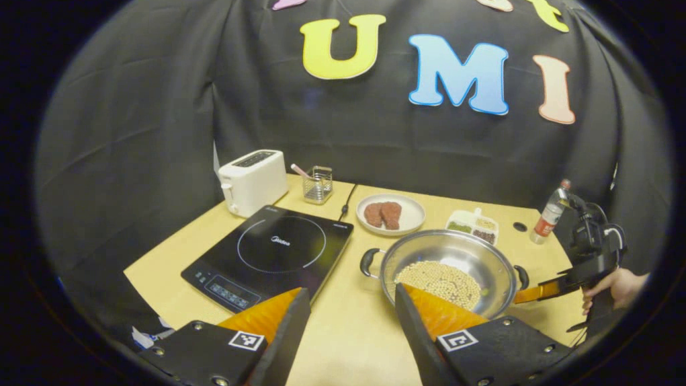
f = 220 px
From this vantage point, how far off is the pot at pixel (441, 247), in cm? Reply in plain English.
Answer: The pot at pixel (441, 247) appears at a camera distance of 46.2 centimeters.
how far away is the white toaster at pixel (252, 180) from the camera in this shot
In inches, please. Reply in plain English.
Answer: Measured from the camera, the white toaster at pixel (252, 180) is 23.8 inches away.
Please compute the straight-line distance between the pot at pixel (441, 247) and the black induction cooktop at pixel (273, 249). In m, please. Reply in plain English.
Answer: The black induction cooktop at pixel (273, 249) lies at a distance from the pot at pixel (441, 247) of about 0.394 meters.
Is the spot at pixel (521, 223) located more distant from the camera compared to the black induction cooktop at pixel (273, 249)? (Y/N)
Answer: Y
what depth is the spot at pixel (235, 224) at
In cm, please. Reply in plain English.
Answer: The depth of the spot at pixel (235, 224) is 61.5 centimeters.
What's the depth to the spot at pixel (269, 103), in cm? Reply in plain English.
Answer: From where the picture was taken, the spot at pixel (269, 103) is about 83.3 centimeters away.
